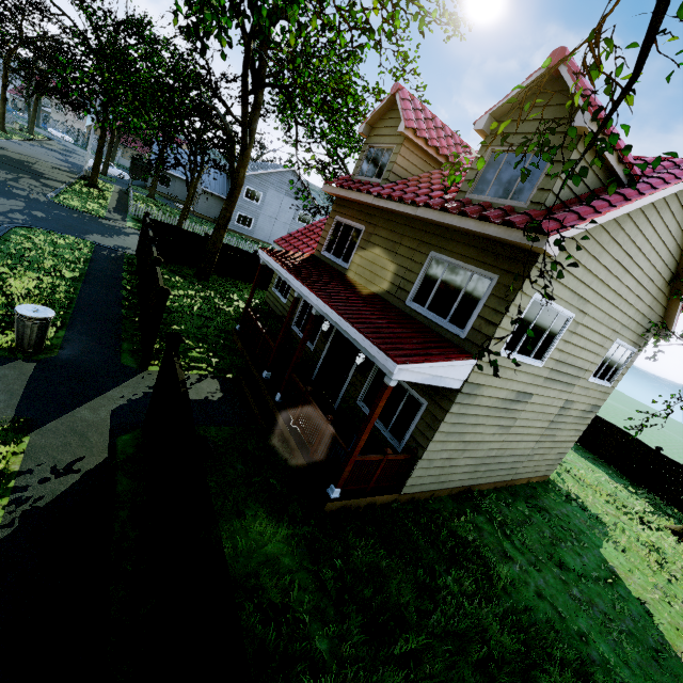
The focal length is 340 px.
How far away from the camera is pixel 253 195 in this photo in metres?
39.3

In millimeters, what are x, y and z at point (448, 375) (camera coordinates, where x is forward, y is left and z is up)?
(6520, -2048, -642)

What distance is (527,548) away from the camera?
8344mm

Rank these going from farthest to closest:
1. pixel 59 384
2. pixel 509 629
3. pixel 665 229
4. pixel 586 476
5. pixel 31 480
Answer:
pixel 586 476
pixel 665 229
pixel 59 384
pixel 509 629
pixel 31 480

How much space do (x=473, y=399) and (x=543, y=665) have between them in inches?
176

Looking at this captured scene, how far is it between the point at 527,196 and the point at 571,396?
20.7 ft

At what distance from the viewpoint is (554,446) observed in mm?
11156

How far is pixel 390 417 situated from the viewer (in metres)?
8.40

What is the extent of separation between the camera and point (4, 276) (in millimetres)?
10070

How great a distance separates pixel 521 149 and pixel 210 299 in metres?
13.6

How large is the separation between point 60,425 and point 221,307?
31.1 feet

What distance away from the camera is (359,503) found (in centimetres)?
709

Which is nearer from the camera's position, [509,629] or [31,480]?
[31,480]

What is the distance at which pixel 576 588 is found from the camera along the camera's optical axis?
25.3 feet

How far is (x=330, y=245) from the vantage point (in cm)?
1207

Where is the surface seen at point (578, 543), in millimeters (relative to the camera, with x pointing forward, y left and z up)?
(9477, -6589, -5612)

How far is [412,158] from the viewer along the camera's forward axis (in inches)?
398

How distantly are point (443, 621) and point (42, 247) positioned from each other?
1756 cm

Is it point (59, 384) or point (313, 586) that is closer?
point (313, 586)

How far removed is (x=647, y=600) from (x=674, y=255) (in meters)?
8.67

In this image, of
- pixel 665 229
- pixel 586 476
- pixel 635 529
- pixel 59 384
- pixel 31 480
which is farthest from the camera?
pixel 586 476

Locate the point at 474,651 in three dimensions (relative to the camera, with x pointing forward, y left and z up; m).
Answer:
(5.25, -2.04, -4.77)

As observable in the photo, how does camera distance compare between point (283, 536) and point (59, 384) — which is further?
point (59, 384)
